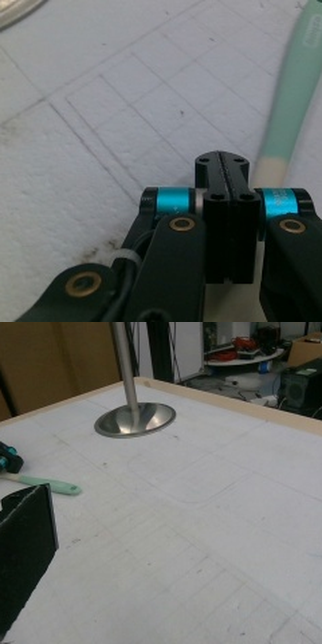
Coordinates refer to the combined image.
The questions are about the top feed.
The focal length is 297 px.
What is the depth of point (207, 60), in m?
0.14
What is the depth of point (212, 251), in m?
0.07
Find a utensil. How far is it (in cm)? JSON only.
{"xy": [299, 89], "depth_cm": 13.6}
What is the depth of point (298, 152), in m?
0.12
